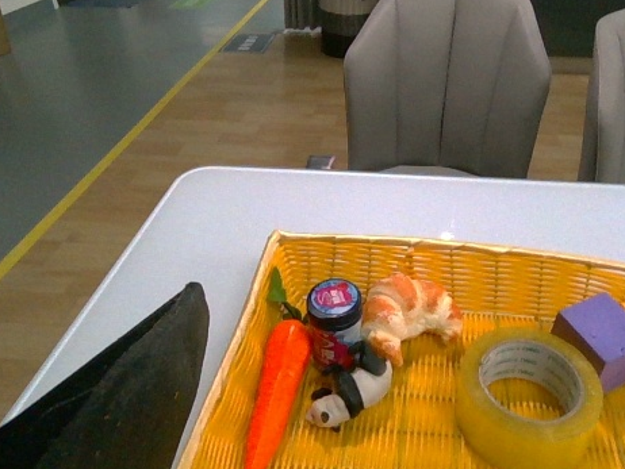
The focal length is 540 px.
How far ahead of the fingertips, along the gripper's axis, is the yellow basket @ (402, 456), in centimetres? Roughly 18.3 cm.
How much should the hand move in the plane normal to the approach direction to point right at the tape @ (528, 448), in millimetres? Move the gripper 106 mm right and 284 mm down.
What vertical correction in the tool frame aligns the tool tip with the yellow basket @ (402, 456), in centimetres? Go 31.9 cm down.
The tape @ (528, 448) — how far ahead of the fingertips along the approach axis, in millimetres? Close to 165 mm.
